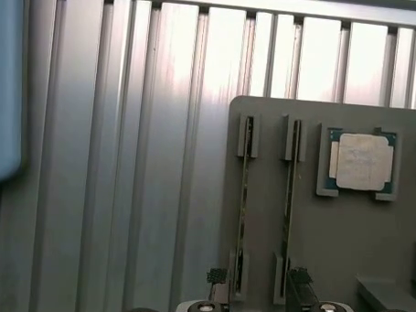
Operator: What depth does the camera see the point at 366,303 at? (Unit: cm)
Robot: 28.5 centimetres.
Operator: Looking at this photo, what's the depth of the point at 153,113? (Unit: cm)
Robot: 30.4 centimetres.
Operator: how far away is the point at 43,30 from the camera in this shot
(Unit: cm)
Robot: 30.9 centimetres.
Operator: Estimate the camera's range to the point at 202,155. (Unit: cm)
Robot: 30.0 centimetres.
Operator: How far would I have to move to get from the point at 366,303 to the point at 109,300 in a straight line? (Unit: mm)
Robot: 213 millimetres.
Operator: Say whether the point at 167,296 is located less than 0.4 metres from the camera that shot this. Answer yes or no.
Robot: Yes.
